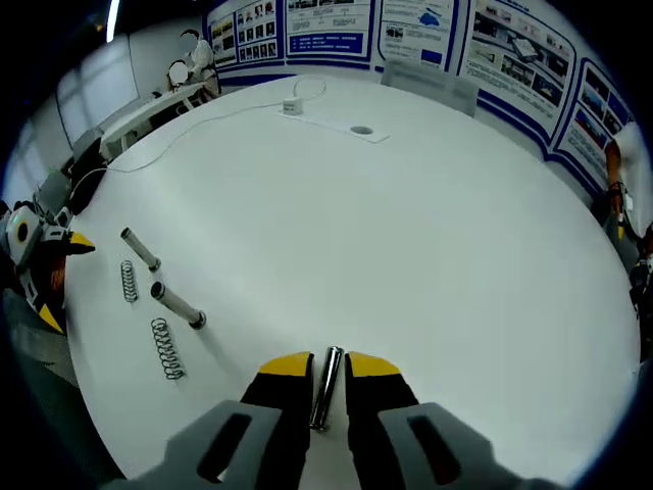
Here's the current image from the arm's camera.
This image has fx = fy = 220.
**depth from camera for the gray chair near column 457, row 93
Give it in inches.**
23.7

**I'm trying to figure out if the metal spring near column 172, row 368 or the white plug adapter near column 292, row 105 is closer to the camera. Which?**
metal spring

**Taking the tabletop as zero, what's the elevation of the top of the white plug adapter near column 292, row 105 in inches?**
1.5

